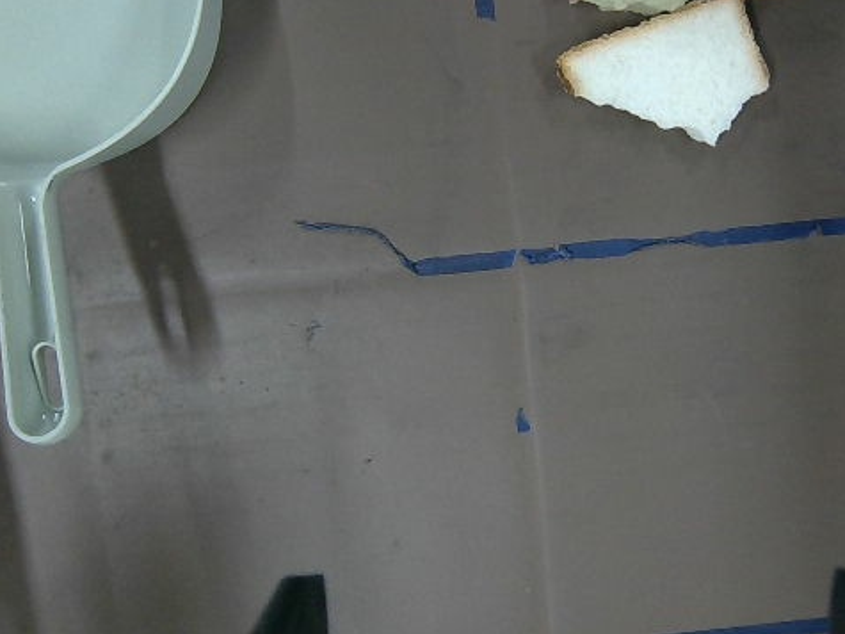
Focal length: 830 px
**Question:** Is the dustpan right of the gripper or left of it?
**Answer:** left

**Question:** What distance separates the dustpan from the camera?
**Answer:** around 45.2 centimeters

